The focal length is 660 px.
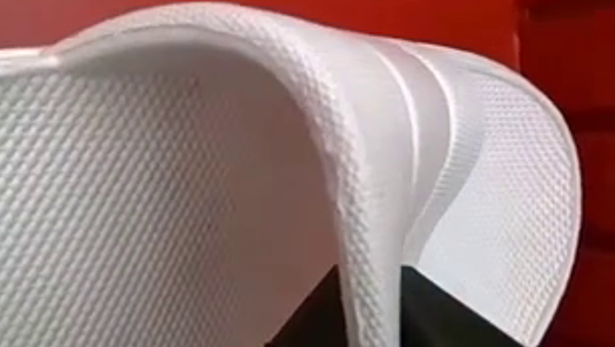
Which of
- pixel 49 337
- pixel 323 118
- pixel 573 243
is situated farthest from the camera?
pixel 573 243

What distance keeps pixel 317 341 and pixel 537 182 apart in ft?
0.366

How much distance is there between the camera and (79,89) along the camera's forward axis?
102 millimetres

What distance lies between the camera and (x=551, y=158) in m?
0.170

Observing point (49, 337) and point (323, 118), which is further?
point (49, 337)

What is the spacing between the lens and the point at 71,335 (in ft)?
0.363

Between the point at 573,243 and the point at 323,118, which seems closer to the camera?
the point at 323,118

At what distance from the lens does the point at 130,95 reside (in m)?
0.102

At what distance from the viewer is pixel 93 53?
9.8 centimetres

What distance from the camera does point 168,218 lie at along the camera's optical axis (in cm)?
11.3

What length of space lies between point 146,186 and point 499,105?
0.301ft

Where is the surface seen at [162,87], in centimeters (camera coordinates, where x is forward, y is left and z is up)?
(10.2, 2.3, 1.3)

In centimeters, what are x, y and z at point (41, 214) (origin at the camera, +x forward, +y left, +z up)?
(10.6, 4.4, -0.7)

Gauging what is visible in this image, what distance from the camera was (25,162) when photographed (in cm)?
10.4

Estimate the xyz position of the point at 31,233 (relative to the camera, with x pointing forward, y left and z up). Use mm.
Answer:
(106, 45, -10)

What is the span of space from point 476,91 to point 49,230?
0.099m

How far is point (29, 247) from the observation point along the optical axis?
0.349 ft

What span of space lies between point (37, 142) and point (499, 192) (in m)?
0.108

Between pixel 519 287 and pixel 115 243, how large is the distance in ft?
0.344

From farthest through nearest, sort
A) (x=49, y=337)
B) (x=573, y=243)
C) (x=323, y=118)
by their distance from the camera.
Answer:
(x=573, y=243), (x=49, y=337), (x=323, y=118)

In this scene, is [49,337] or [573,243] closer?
[49,337]

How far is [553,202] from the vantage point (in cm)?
17.2

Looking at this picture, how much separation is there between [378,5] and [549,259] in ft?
0.271
